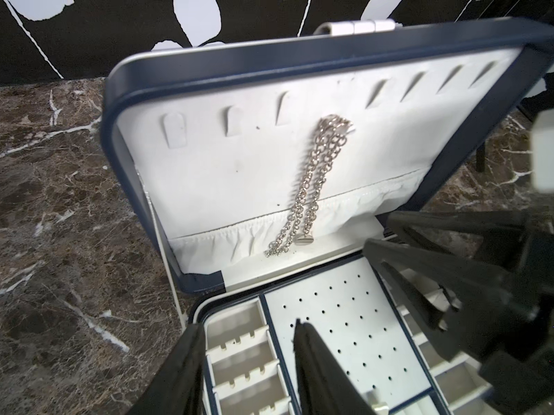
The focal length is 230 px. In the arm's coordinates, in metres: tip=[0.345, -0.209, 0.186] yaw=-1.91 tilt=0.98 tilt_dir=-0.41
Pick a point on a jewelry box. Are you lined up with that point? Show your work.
Jewelry box: pixel (319, 56)
Going straight down, the gripper lands at: (234, 335)
Error right in the picture ~ 0.023 m
Error up in the picture ~ 0.093 m
Picture right, in the arm's axes = (cos(yaw), sin(yaw)) = (cos(-1.91), sin(-1.91)) = (-0.333, -0.943)
Picture up, in the arm's axes = (-sin(yaw), cos(yaw)) = (0.943, -0.333)
Move = error right * picture right + error up * picture up = 0.023 * (-0.333, -0.943) + 0.093 * (0.943, -0.333) = (0.080, -0.053) m
New position = tip + move = (0.345, -0.209) + (0.080, -0.053) = (0.425, -0.262) m
Length of the move = sqrt(0.080**2 + (-0.053)**2) = 0.096 m
Lined up (within 0.02 m)? 0.096 >= 0.02, so no
